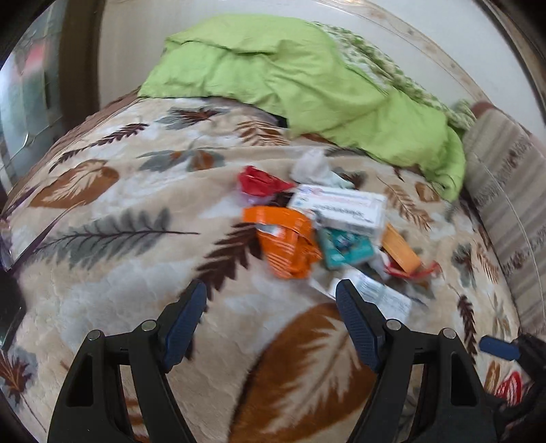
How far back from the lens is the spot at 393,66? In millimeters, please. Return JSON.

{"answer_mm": 491}

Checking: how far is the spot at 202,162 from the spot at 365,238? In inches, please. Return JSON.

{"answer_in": 9.5}

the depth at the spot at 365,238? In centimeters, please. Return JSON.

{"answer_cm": 21.9}

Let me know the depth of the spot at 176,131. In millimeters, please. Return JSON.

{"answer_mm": 350}

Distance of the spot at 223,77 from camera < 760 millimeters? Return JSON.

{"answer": true}

